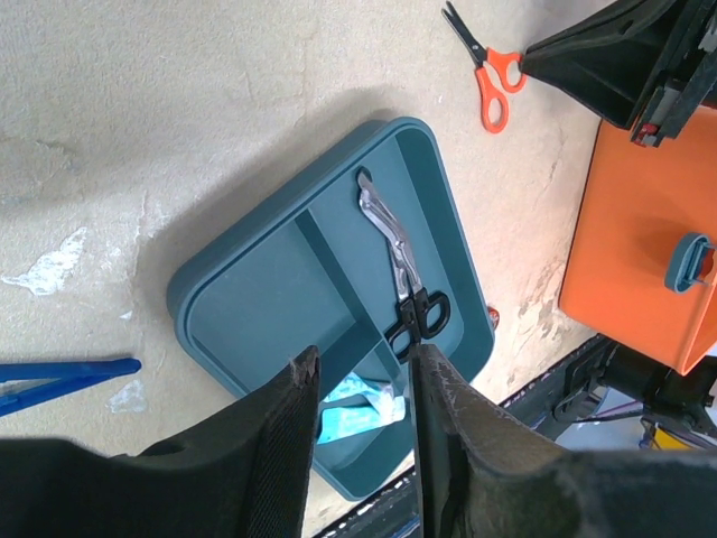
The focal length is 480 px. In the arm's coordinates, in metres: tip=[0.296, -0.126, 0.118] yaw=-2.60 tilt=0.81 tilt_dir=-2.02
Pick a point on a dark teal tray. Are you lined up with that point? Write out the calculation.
Dark teal tray: pixel (285, 288)
Spot straight below the gripper: (225, 254)
Gap right in the image ≈ 0.029 m
Gap up in the image ≈ -0.027 m
Image right, in the arm's axes = (cos(yaw), sin(yaw)) = (cos(-2.60), sin(-2.60)) = (-0.857, -0.516)
Image up, in the arm's axes = (-sin(yaw), cos(yaw)) = (0.516, -0.857)
Move = gap right × image right + gap up × image up = 0.029 × (-0.857, -0.516) + (-0.027) × (0.516, -0.857) = (-0.039, 0.008) m
Target = tip + move = (0.296, -0.126) + (-0.039, 0.008) = (0.257, -0.118) m
Distance to move = √((-0.039)² + 0.008²) = 0.040 m
Lined up (within 0.02 m)? 0.040 ≥ 0.02, so no
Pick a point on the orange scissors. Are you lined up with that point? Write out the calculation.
Orange scissors: pixel (482, 55)
Spot straight below the gripper: (225, 254)
Gap right in the image ≈ 0.169 m
Gap up in the image ≈ 0.085 m
Image right, in the arm's axes = (cos(yaw), sin(yaw)) = (cos(-2.60), sin(-2.60)) = (-0.857, -0.516)
Image up, in the arm's axes = (-sin(yaw), cos(yaw)) = (0.516, -0.857)
Move = gap right × image right + gap up × image up = 0.169 × (-0.857, -0.516) + 0.085 × (0.516, -0.857) = (-0.101, -0.160) m
Target = tip + move = (0.296, -0.126) + (-0.101, -0.160) = (0.195, -0.286) m
Distance to move = √((-0.101)² + (-0.160)²) = 0.189 m
Lined up (within 0.02 m)? 0.189 ≥ 0.02, so no
